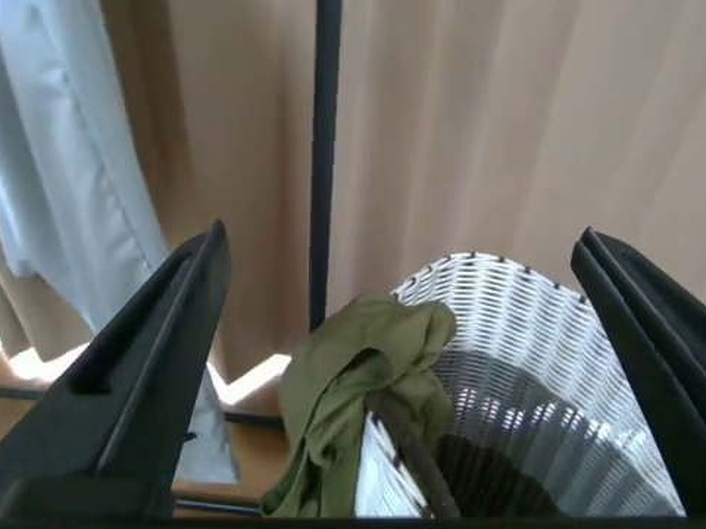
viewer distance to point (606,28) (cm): 54
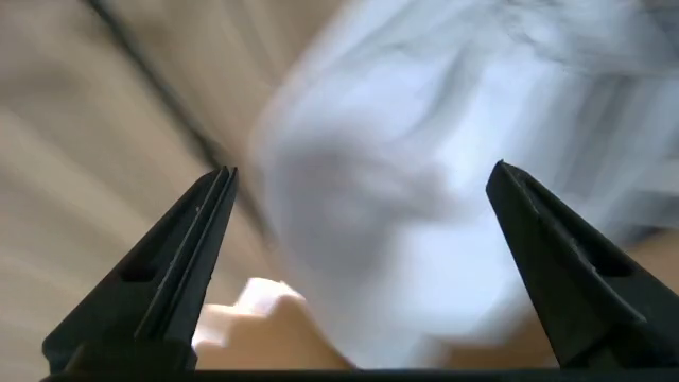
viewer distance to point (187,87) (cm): 61
